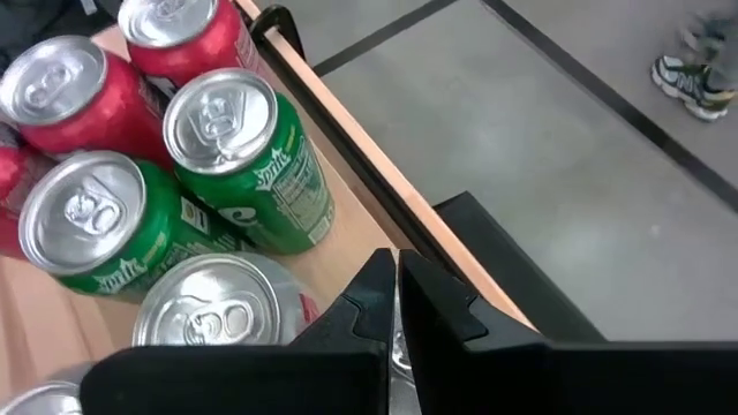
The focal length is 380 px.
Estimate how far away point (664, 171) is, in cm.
130.5
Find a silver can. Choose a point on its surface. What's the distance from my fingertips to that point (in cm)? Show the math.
Where the fingertips would meet: at (402, 268), depth: about 10.9 cm
Silver can: at (219, 311), depth: about 13.5 cm
Ahead = object depth - fingertip depth = 13.5 - 10.9 = 2.6 cm
Right of the fingertips: about -6.4 cm
Down from the fingertips: about 2.0 cm
Total distance = sqrt(ahead^2 + right^2 + down^2) = sqrt(2.6^2 + (-6.4)^2 + 2.0^2) = 7.2 cm
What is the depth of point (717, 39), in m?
1.492
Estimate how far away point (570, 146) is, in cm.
138.2
